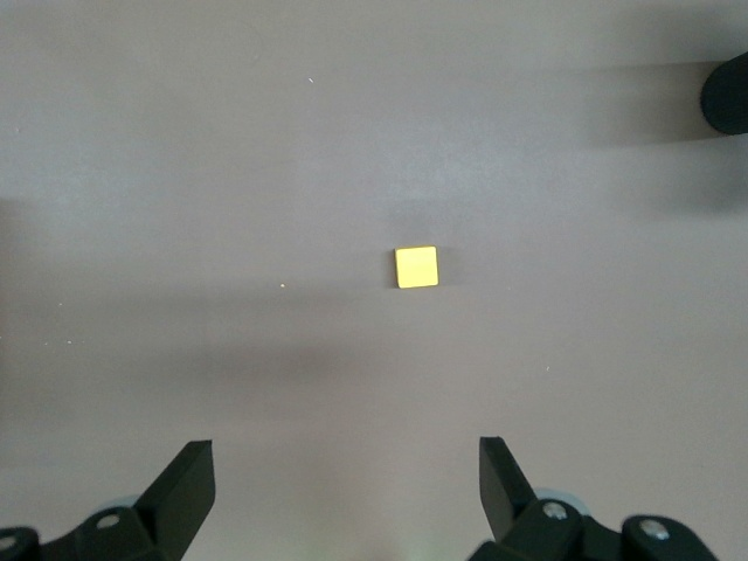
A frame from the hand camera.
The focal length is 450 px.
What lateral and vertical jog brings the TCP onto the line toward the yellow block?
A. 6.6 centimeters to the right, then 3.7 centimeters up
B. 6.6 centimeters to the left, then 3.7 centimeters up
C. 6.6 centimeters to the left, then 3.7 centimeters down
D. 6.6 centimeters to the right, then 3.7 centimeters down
A.
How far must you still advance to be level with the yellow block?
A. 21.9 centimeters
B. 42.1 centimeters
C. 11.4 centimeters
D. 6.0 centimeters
B.
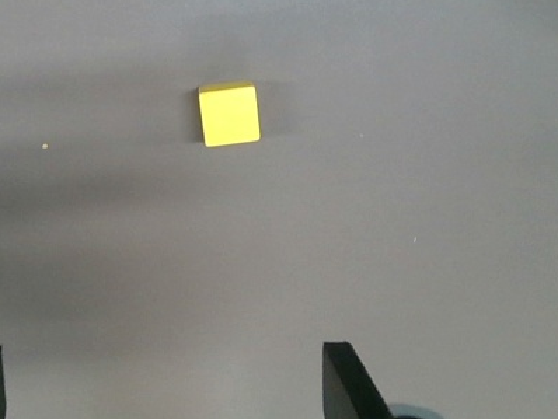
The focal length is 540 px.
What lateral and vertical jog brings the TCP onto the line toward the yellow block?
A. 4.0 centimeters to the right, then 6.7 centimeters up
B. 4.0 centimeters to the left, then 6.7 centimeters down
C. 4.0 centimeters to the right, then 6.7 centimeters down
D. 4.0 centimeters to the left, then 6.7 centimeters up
A.
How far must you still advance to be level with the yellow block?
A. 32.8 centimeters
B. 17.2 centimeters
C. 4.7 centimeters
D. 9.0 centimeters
A.
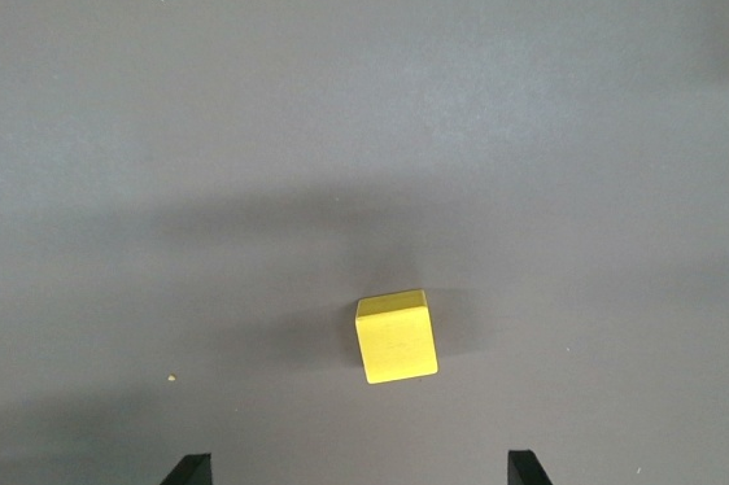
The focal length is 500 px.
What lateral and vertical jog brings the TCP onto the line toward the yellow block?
1.4 centimeters to the right, then 0.1 centimeters up
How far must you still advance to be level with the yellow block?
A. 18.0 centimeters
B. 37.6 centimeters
A.
